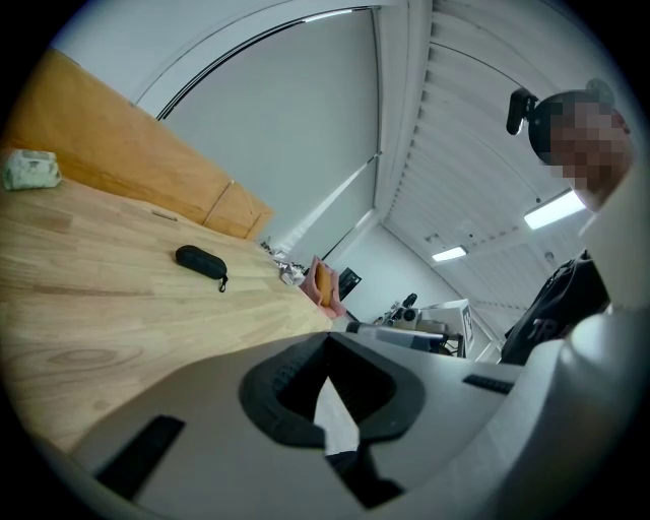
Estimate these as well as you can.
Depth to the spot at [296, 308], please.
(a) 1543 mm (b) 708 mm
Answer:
(b) 708 mm
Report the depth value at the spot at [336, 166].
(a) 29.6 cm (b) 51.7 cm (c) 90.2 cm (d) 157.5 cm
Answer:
(d) 157.5 cm
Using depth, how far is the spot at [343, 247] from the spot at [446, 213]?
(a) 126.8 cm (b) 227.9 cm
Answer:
(b) 227.9 cm
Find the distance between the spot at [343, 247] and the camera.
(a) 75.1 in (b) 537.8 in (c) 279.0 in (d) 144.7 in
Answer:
(d) 144.7 in
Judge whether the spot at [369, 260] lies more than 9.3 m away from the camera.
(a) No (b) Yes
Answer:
(a) No
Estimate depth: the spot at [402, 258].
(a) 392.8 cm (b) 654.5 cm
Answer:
(a) 392.8 cm
